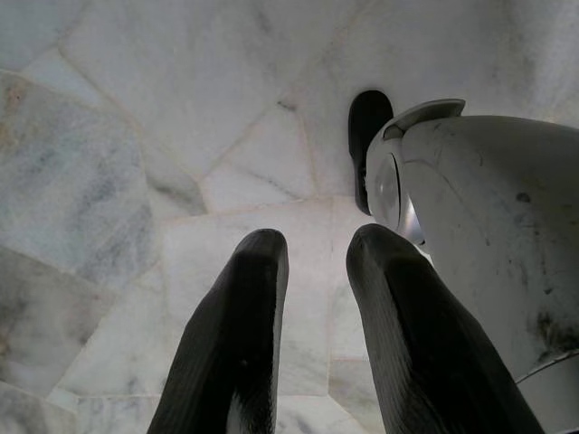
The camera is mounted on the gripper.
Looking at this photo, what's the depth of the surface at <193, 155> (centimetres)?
63.1 centimetres

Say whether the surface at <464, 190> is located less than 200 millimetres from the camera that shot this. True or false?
True

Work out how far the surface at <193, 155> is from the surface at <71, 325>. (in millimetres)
446 millimetres

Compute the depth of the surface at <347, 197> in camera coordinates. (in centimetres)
62.9 centimetres

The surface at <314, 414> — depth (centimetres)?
74.7 centimetres

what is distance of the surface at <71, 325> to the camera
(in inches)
29.4 inches

